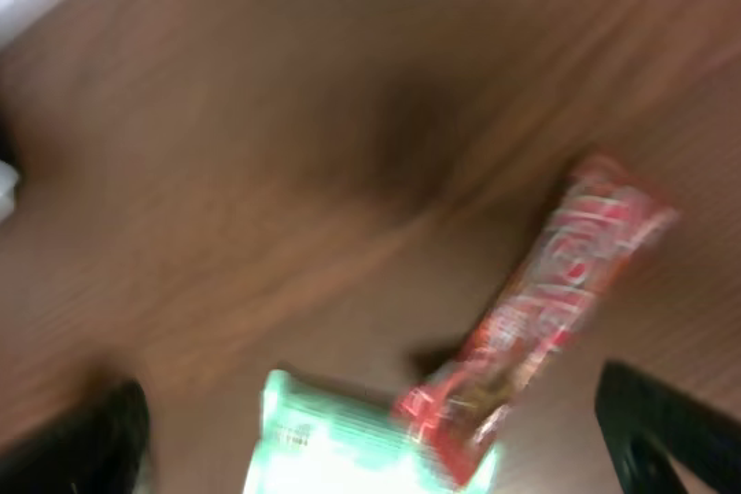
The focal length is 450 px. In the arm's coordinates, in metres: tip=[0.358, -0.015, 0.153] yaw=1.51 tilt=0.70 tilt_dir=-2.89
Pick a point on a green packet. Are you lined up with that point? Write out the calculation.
Green packet: at (335, 448)
Spot straight below the gripper: (433, 375)
Error right in the image ≈ -0.053 m
Error up in the image ≈ -0.039 m
Image right, in the arm's axes = (cos(yaw), sin(yaw)) = (cos(1.51), sin(1.51)) = (0.061, 0.998)
Image up, in the arm's axes = (-sin(yaw), cos(yaw)) = (-0.998, 0.061)
Move = error right * image right + error up * image up = -0.053 * (0.061, 0.998) + (-0.039) * (-0.998, 0.061) = (0.036, -0.055) m
New position = tip + move = (0.358, -0.015) + (0.036, -0.055) = (0.394, -0.070) m
Length of the move = sqrt(0.036^2 + (-0.055)^2) = 0.066 m
Lined up (within 0.02 m)? 0.066 >= 0.02, so no
